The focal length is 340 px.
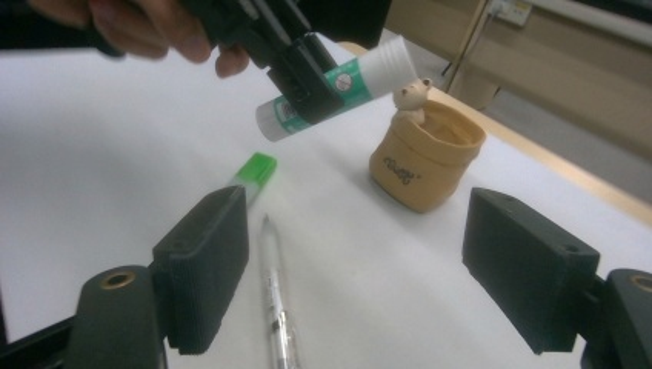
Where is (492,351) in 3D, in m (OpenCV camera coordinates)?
(0.110, 0.109, 0.218)

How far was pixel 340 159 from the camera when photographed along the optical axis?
346 mm

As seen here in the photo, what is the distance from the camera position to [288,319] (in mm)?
201

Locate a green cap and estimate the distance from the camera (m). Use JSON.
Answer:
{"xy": [254, 171], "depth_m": 0.288}

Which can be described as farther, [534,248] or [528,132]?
[528,132]

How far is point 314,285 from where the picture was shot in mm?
231

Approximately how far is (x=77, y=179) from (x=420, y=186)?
27.7 cm

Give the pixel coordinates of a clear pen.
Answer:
[272,308]

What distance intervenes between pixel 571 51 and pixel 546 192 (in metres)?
1.32

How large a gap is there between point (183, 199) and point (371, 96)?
17.2cm

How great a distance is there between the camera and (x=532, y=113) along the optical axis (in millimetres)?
2261

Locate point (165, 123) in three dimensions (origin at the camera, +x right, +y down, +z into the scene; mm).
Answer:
(-161, -61, 335)

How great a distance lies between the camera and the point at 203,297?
6.9 cm

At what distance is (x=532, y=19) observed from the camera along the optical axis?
1364 mm

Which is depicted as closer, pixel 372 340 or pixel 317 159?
pixel 372 340

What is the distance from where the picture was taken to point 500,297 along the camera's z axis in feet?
0.28

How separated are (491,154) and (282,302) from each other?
1.074ft

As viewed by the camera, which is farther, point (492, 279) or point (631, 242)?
point (631, 242)

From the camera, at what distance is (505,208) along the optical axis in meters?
0.09
